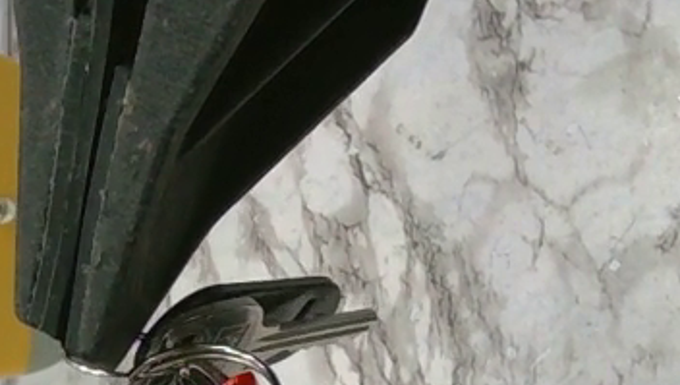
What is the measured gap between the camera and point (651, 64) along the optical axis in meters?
0.472

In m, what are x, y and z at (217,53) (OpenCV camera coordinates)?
(-0.014, -0.015, 0.097)

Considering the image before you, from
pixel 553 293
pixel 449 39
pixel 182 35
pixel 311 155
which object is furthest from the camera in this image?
pixel 311 155

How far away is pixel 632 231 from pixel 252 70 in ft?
1.247

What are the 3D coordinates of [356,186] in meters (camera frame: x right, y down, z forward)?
(0.010, -0.003, 0.566)

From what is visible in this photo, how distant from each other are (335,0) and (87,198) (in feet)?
0.142

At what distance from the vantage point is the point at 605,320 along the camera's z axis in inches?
17.79

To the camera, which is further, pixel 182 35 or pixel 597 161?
pixel 597 161

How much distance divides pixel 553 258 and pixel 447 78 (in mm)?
138

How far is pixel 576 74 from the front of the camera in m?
0.496

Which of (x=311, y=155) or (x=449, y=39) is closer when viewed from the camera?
(x=449, y=39)

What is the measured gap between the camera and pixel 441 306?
1.673 feet

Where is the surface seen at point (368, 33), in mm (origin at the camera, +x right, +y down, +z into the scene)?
(4, -26, 143)

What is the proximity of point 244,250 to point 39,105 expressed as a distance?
0.511m

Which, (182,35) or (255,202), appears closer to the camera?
(182,35)

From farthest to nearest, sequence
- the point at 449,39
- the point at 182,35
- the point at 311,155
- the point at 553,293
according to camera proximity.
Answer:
the point at 311,155 → the point at 449,39 → the point at 553,293 → the point at 182,35

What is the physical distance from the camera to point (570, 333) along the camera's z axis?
0.461 m

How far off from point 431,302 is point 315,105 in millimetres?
386

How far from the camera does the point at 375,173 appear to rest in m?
0.561

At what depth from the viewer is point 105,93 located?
10.5cm

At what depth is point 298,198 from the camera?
23.37 inches

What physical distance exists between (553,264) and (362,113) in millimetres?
173

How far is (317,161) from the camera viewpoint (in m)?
0.590
